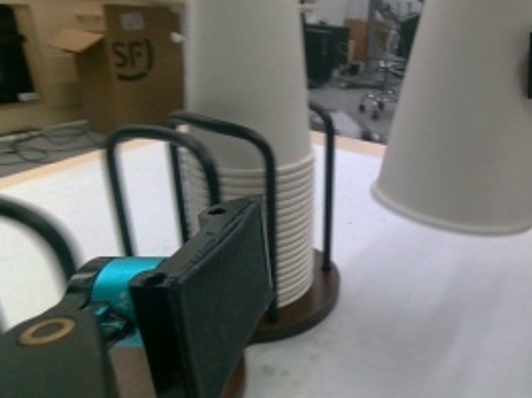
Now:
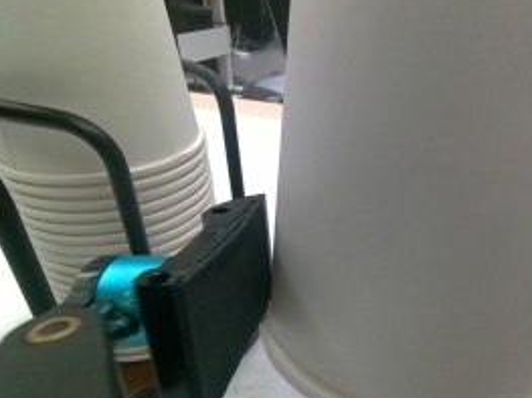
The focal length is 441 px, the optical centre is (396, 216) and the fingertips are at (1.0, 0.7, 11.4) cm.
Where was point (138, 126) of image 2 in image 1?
[282, 138]
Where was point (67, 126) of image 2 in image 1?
[243, 135]
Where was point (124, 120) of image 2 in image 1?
[274, 134]
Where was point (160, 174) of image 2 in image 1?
[291, 174]
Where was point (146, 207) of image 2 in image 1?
[279, 195]
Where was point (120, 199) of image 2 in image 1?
[268, 189]
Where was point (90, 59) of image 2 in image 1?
[259, 93]
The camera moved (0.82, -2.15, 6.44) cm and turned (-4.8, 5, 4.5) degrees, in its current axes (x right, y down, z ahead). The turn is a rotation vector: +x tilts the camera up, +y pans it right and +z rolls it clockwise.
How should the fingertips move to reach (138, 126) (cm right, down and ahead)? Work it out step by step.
Match in image 1: (282, 138)
Lens distortion: small
With the camera's turn undone = (282, 138) rotated by (4.8, -5, -4.5) degrees = (230, 108)
Parallax in x = 230 − 138 = 92 px
Pixels from centre = 230 − 396 = -166 px
Depth = (focal length × move right − pixels from centre × move ahead) / parallax = (441 × 0.82 − (-166) × 6.44) / 92 = (361.62 − (-1069.04)) / 92 = 1430.66 / 92 = 15.6 cm
Right of the camera = (x − centre x) × depth / focal length = (138 − 396) × 15.6 / 441 = -9.1 cm
Down from the camera = (y − centre y) × depth / focal length = (126 − 216) × 15.6 / 441 = -3.2 cm
From the fingertips = (right, down, depth) − fingertips = (-9.1, -3.2, 15.6) − (1.0, 0.7, 11.4) = (-10.1, -3.9, 4.2) cm
Between the fingers? no
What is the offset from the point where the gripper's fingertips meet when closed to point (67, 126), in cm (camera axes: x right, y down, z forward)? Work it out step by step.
Match in image 1: (243, 135)
Lens distortion: small
With the camera's turn undone = (243, 135) rotated by (4.8, -5, -4.5) degrees = (187, 107)
Parallax in x = 187 − 67 = 120 px
Pixels from centre = 187 − 396 = -209 px
Depth = (focal length × move right − pixels from centre × move ahead) / parallax = (441 × 0.82 − (-209) × 6.44) / 120 = (361.62 − (-1345.96)) / 120 = 1707.58 / 120 = 14.2 cm
Right of the camera = (x − centre x) × depth / focal length = (67 − 396) × 14.2 / 441 = -10.6 cm
Down from the camera = (y − centre y) × depth / focal length = (126 − 216) × 14.2 / 441 = -2.9 cm
From the fingertips = (right, down, depth) − fingertips = (-10.6, -2.9, 14.2) − (1.0, 0.7, 11.4) = (-11.6, -3.6, 2.8) cm
Between the fingers? no
